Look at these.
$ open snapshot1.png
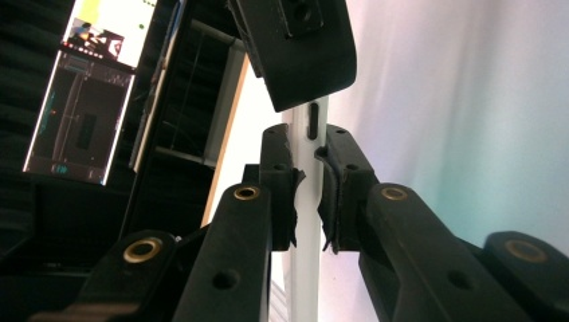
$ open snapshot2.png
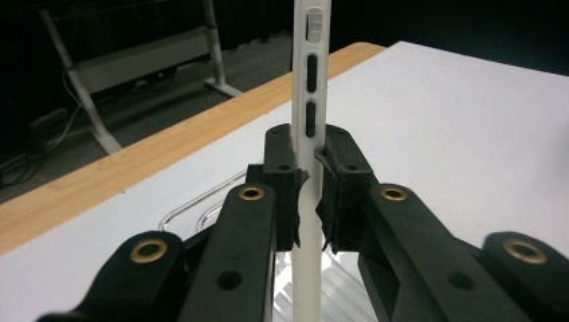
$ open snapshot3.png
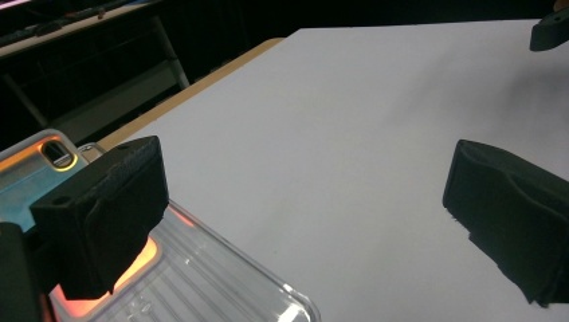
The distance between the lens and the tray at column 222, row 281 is 20.7 cm.
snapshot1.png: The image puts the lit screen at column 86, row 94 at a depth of 146.9 cm.
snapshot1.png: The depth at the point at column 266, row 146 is 9.8 cm.
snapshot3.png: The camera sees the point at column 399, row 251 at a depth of 19.7 cm.
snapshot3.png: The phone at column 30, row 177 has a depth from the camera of 23.0 cm.
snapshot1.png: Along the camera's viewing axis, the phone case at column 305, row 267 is 11.1 cm out.
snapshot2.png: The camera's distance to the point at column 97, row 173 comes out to 33.7 cm.
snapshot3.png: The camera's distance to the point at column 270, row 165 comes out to 29.9 cm.
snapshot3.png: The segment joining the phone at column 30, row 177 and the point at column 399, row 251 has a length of 28.6 cm.
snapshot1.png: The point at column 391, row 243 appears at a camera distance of 6.4 cm.
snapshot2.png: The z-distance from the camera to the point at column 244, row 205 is 7.3 cm.
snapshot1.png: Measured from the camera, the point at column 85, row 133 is 145.8 cm away.
